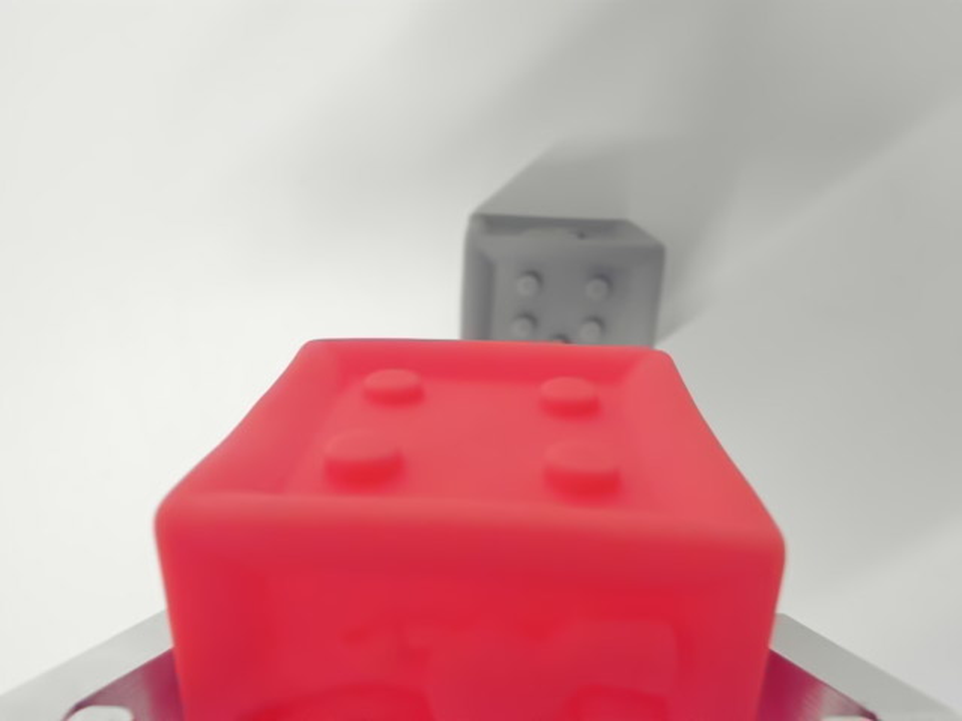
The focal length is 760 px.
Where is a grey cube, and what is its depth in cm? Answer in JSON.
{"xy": [546, 278], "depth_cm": 20.9}
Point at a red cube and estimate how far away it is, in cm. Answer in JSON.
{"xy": [442, 529], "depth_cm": 6.6}
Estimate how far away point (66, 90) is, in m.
0.243
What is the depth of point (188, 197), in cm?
25.2
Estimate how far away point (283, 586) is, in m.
0.068
